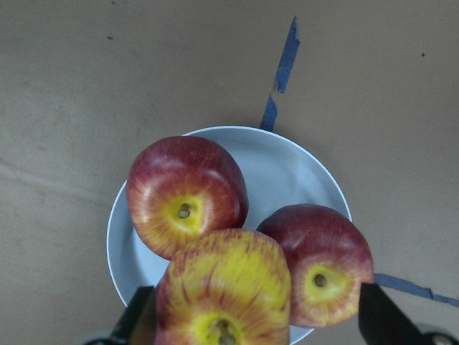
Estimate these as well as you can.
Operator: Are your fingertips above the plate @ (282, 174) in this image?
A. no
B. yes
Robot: A
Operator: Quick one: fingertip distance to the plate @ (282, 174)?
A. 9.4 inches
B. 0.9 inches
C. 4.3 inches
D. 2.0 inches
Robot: C
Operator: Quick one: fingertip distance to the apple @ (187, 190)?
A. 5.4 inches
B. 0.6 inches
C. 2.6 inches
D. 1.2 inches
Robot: C
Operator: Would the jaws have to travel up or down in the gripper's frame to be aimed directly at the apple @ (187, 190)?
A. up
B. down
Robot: A
